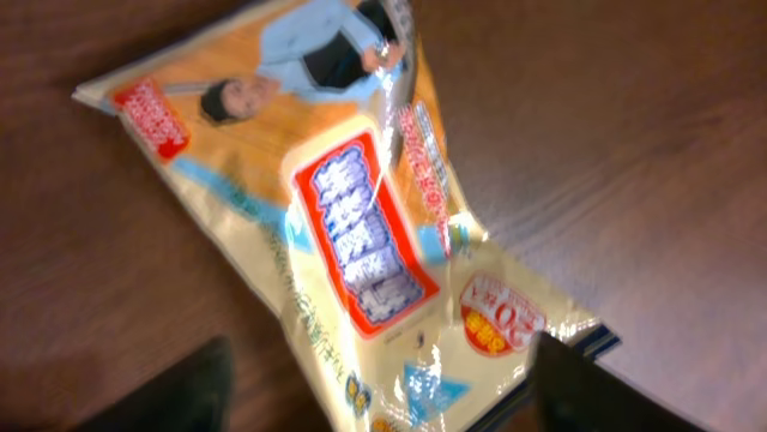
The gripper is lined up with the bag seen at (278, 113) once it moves 3.8 centimetres left and 4.3 centimetres up.
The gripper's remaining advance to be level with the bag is 7.3 centimetres.
